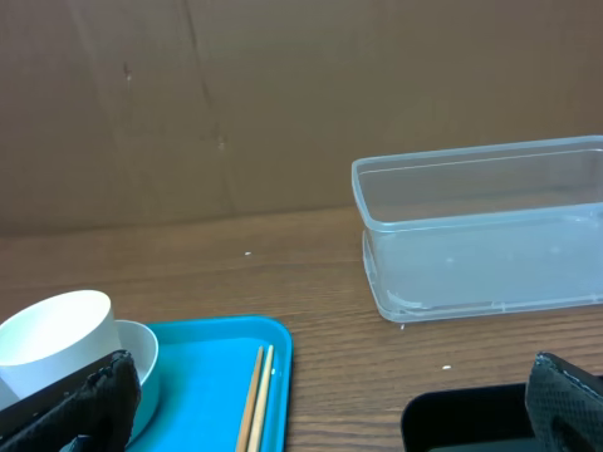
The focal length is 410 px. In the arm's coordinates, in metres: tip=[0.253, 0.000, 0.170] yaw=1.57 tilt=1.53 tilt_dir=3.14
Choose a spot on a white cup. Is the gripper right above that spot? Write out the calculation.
White cup: pixel (42, 359)
Going straight down, the gripper lands: below the image
Offset right in the image ≈ -0.186 m
Offset up in the image ≈ 0.112 m
Image right, in the arm's axes = (cos(yaw), sin(yaw)) = (cos(1.57), sin(1.57)) = (0.001, 1.000)
Image up, in the arm's axes = (-sin(yaw), cos(yaw)) = (-1.000, 0.001)
Move = offset right × image right + offset up × image up = -0.186 × (0.001, 1.000) + 0.112 × (-1.000, 0.001) = (-0.112, -0.186) m
Goal = tip + move = (0.253, 0.000) + (-0.112, -0.186) = (0.141, -0.186) m
Distance to move = √((-0.112)² + (-0.186)²) = 0.217 m
Lined up (within 0.02 m)? 0.217 ≥ 0.02, so no
